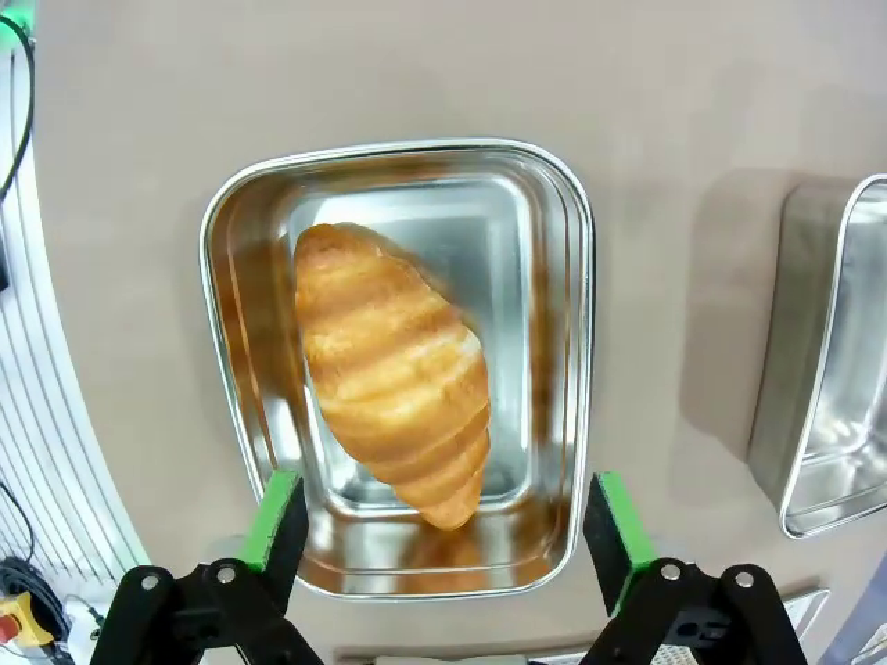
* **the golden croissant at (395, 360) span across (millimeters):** 66
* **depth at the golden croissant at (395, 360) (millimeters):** 178
